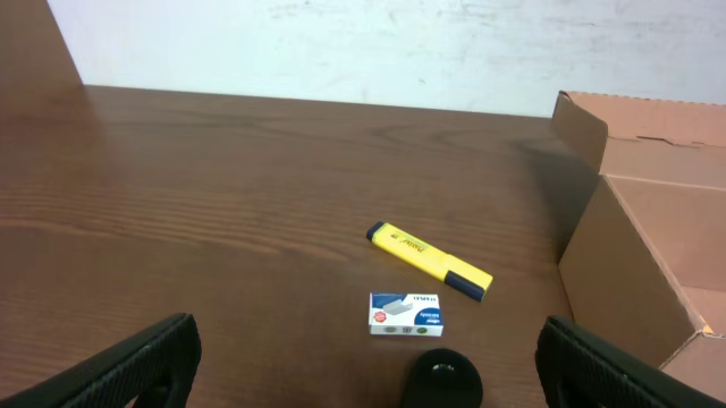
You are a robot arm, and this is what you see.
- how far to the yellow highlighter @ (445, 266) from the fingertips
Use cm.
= 22.4
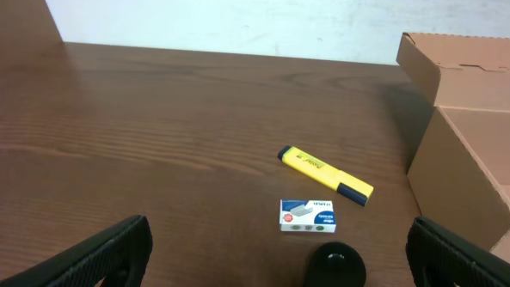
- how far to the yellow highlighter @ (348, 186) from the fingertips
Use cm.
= 22.1
